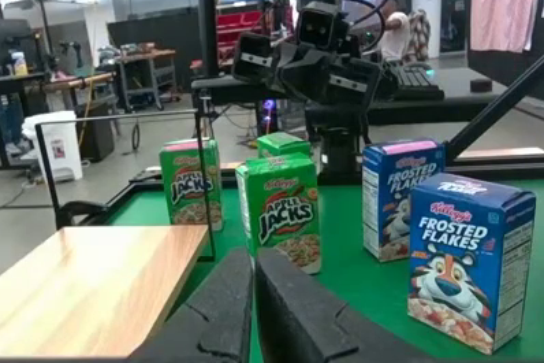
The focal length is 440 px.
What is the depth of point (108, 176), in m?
4.02
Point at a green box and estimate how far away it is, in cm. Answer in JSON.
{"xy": [276, 178], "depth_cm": 43.3}
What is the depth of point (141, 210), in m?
0.72
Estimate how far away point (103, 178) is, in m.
3.94
